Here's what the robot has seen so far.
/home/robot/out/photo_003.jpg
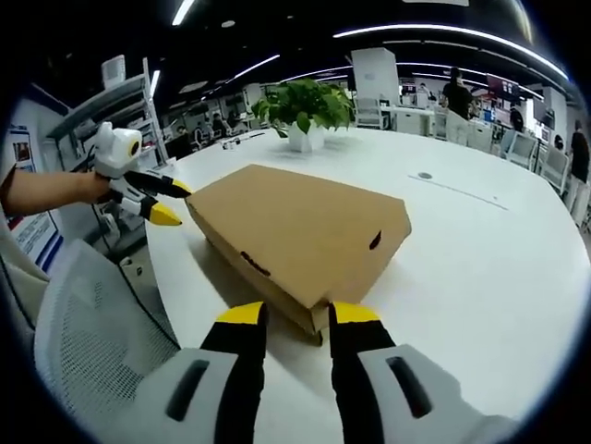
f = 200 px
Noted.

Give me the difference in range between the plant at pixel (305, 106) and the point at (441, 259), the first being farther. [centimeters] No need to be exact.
Roughly 37 cm farther from the camera.

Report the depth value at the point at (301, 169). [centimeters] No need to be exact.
It's about 57 cm away.

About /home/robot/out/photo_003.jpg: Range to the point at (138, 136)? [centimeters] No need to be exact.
About 20 cm.

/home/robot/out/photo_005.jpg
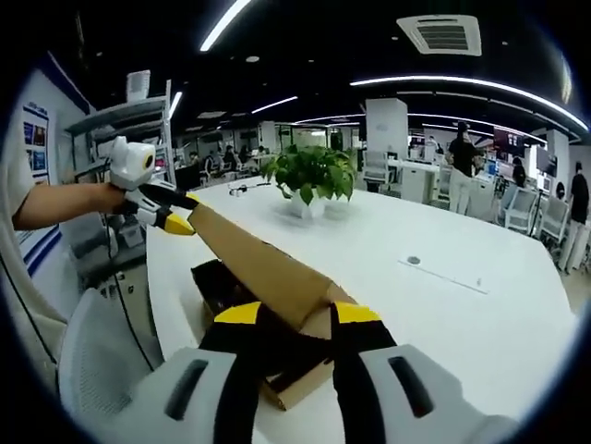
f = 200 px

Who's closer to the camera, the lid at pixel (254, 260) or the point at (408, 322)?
The lid at pixel (254, 260) sits closer.

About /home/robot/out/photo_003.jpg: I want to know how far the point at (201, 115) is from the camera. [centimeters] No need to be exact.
Its depth is about 526 cm.

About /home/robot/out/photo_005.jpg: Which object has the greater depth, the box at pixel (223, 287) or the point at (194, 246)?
The point at (194, 246).

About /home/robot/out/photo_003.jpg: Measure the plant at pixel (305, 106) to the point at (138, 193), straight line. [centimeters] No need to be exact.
About 57 cm.

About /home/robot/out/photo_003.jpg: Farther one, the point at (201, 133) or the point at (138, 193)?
The point at (201, 133) sits farther back.

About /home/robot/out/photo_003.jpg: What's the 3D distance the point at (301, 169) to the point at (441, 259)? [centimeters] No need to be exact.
About 45 cm.

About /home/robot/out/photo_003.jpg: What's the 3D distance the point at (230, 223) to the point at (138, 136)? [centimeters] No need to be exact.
The distance is about 21 cm.

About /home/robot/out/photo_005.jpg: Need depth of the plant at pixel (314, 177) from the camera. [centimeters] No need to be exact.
Roughly 68 cm from the viewpoint.

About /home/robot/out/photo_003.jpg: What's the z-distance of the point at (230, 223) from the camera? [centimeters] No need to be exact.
Looks like 20 cm.

